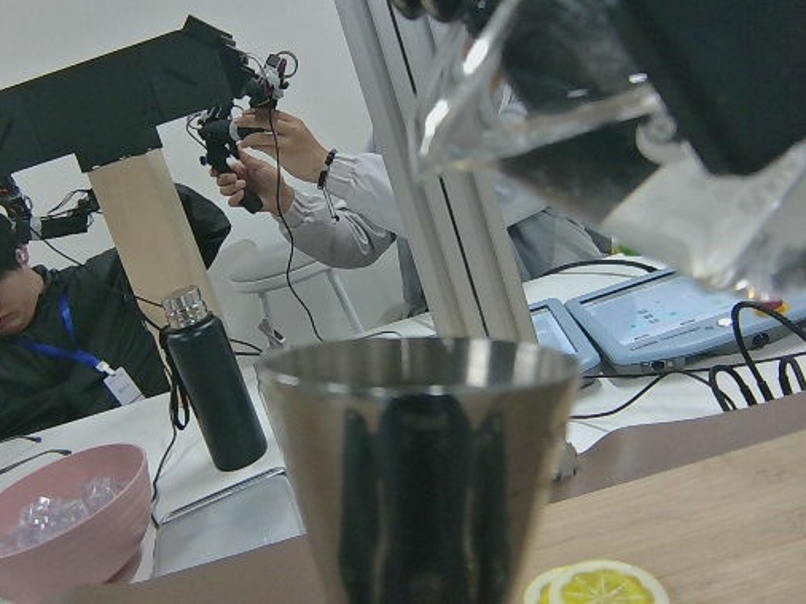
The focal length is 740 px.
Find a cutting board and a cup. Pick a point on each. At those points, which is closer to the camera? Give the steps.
Cutting board: pixel (754, 523), depth: about 39.2 cm
Cup: pixel (421, 443), depth: about 13.5 cm
Compare the depths: 13.5 < 39.2
Answer: cup
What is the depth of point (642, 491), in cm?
44.5
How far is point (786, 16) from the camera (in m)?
0.098
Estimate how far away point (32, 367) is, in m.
1.403
